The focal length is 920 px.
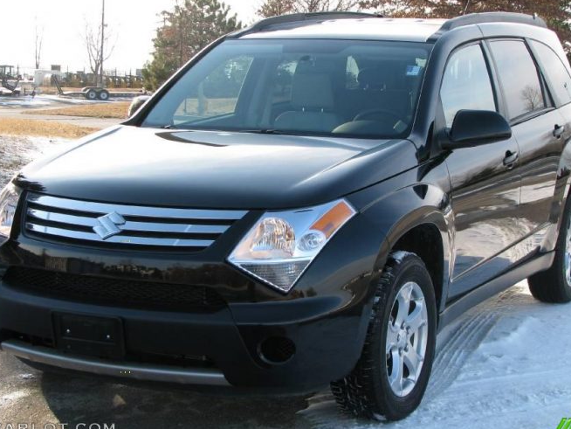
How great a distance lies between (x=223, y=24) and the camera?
169ft

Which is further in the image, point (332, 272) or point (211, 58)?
point (211, 58)

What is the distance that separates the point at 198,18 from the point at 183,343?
49.8 metres

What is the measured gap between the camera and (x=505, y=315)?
6.05m

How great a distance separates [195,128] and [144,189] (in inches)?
48.9

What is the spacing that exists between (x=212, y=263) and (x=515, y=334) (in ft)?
8.88

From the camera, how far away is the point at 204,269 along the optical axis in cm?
350

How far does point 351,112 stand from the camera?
15.5ft

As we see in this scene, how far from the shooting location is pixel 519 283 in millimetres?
7153

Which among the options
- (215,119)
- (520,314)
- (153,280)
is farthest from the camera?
(520,314)

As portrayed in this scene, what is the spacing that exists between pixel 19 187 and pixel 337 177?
1404mm

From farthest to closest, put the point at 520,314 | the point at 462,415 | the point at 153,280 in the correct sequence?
the point at 520,314 → the point at 462,415 → the point at 153,280

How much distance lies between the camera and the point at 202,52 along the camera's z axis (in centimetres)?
566

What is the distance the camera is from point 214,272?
3498mm

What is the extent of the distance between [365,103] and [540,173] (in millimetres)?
1483

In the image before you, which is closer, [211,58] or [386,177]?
[386,177]

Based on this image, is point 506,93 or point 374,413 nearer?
point 374,413

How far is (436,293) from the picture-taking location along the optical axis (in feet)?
14.8

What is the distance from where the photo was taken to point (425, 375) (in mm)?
4274

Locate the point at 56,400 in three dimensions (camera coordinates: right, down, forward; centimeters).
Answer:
(-109, 89, 444)

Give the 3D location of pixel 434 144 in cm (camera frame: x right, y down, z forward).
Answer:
(72, -34, 447)

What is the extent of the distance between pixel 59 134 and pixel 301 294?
14393 mm

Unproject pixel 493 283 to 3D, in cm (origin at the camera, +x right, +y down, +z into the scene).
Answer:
(117, 39, 518)
